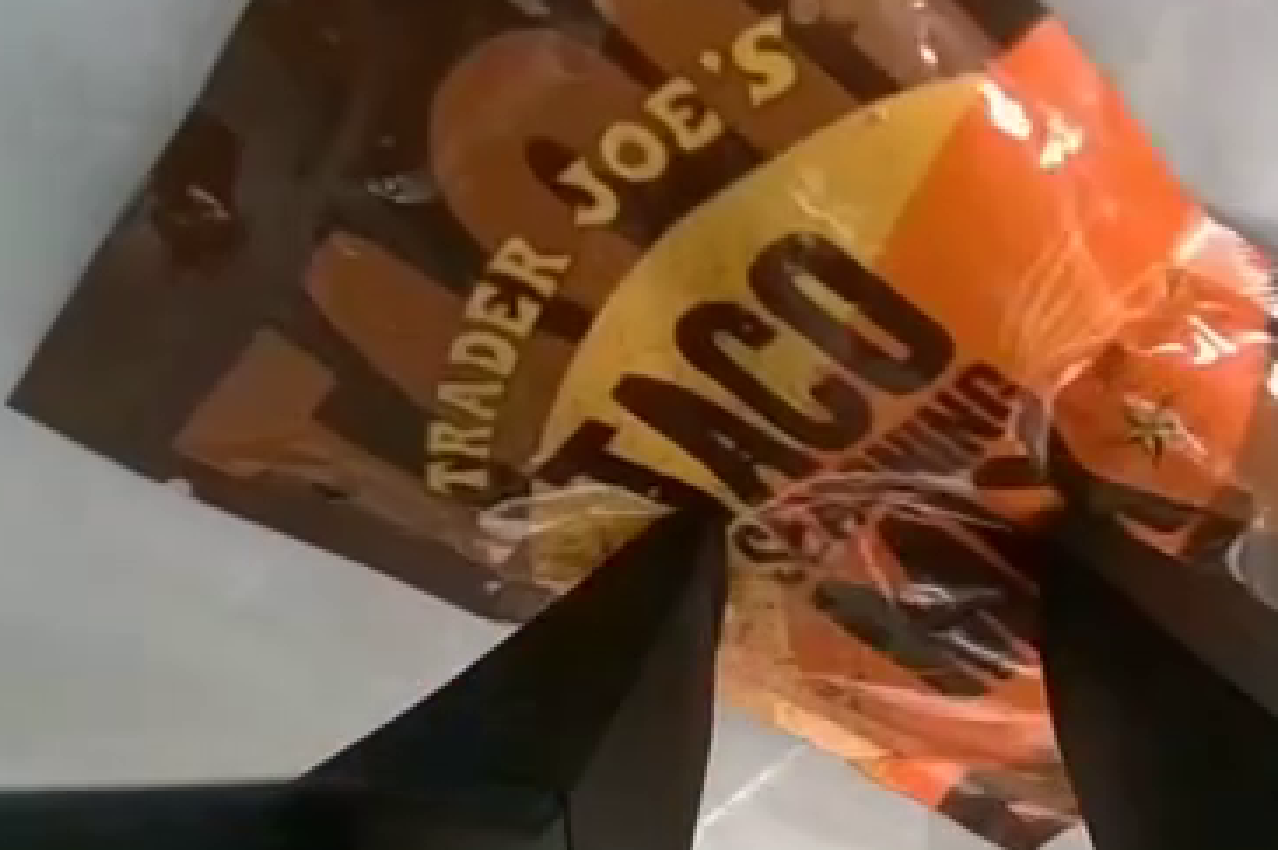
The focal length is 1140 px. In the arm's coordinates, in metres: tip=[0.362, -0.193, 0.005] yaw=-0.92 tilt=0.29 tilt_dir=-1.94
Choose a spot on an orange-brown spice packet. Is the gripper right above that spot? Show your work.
Orange-brown spice packet: pixel (796, 288)
Where the gripper would land: (889, 548)
Error right in the image ≈ -0.009 m
Error up in the image ≈ 0.028 m
Image right, in the arm's axes = (cos(yaw), sin(yaw)) = (cos(-0.92), sin(-0.92)) = (0.606, -0.796)
Image up, in the arm's axes = (-sin(yaw), cos(yaw)) = (0.796, 0.606)
Move = error right · image right + error up · image up = -0.009 · (0.606, -0.796) + 0.028 · (0.796, 0.606) = (0.017, 0.024) m
Target = tip + move = (0.362, -0.193) + (0.017, 0.024) = (0.379, -0.169) m
Length of the move = √(0.017² + 0.024²) = 0.029 m
Lined up (within 0.02 m)? 0.029 ≥ 0.02, so no
